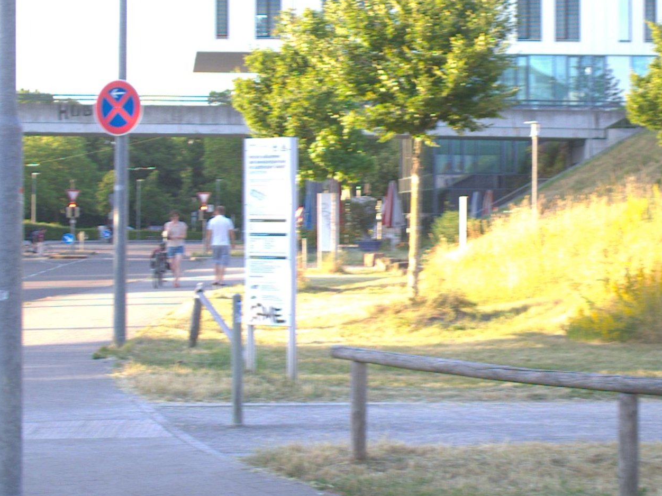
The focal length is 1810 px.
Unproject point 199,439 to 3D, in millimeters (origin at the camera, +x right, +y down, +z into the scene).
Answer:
(-916, 1317, 12600)

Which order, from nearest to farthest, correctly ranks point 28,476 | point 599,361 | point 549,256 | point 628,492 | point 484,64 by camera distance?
point 628,492 < point 28,476 < point 599,361 < point 484,64 < point 549,256

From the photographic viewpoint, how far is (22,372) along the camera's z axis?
17.8 m

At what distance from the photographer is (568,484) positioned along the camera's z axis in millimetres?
10236

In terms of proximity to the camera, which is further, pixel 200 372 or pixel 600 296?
pixel 600 296

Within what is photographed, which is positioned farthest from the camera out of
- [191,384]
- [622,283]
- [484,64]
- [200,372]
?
[484,64]

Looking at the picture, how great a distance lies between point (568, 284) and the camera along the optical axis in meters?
26.3

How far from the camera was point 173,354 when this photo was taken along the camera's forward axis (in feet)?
64.1

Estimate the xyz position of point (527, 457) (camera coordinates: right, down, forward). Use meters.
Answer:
(1.23, 1.30, 11.34)

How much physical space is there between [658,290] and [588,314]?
2.60 m

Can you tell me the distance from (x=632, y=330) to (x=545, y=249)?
10.2 meters

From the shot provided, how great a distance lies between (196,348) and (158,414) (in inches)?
278

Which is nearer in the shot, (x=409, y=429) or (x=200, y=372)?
(x=409, y=429)

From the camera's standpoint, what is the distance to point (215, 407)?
47.2ft

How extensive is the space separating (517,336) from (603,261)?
13.6ft

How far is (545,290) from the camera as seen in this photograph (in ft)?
87.5

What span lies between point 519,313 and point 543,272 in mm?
1704

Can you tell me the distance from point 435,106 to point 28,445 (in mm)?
11758

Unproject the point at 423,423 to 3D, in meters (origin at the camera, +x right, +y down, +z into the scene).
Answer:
(0.70, 1.31, 13.70)

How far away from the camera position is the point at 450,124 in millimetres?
23896

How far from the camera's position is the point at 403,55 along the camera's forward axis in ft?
78.9

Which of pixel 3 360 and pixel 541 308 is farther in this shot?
pixel 541 308

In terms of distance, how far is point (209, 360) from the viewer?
19.0 metres
